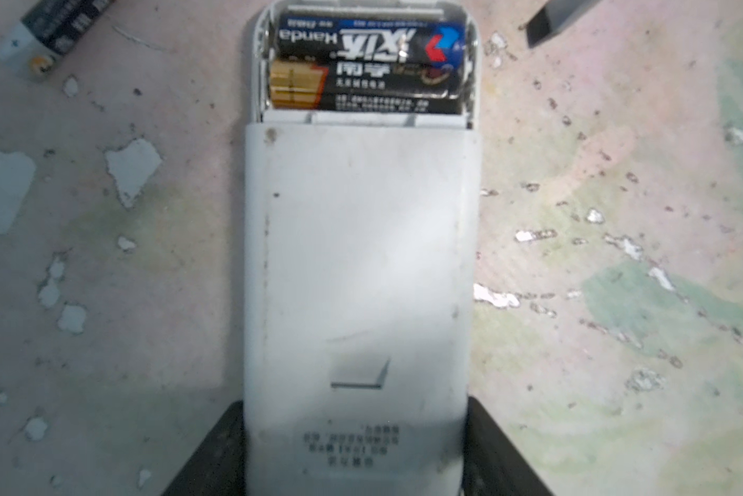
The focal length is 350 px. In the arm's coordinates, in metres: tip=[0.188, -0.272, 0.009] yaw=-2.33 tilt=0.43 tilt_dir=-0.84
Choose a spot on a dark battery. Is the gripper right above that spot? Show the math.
Dark battery: pixel (317, 39)
Spot straight below the gripper: (347, 415)
Gap right in the picture ≈ -0.006 m
Gap up in the picture ≈ 0.088 m
Picture right, in the arm's axes = (cos(yaw), sin(yaw)) = (cos(-2.33), sin(-2.33)) = (-0.688, -0.725)
Picture up, in the arm's axes = (-sin(yaw), cos(yaw)) = (0.725, -0.688)
Move = gap right × picture right + gap up × picture up = -0.006 × (-0.688, -0.725) + 0.088 × (0.725, -0.688) = (0.068, -0.056) m
New position = tip + move = (0.188, -0.272) + (0.068, -0.056) = (0.256, -0.328) m
Length of the move = √(0.068² + (-0.056)²) = 0.088 m
Lined up (within 0.02 m)? 0.088 ≥ 0.02, so no
